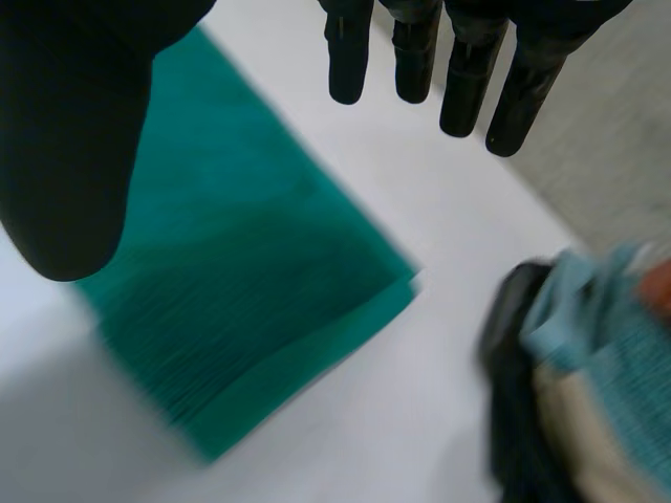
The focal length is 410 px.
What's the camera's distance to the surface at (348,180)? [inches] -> 13
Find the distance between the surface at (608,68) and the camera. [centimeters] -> 52
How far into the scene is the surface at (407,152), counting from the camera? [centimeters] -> 44
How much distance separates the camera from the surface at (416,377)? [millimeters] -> 251
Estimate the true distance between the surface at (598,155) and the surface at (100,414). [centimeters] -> 64
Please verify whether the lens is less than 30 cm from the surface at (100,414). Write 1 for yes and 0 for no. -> 1
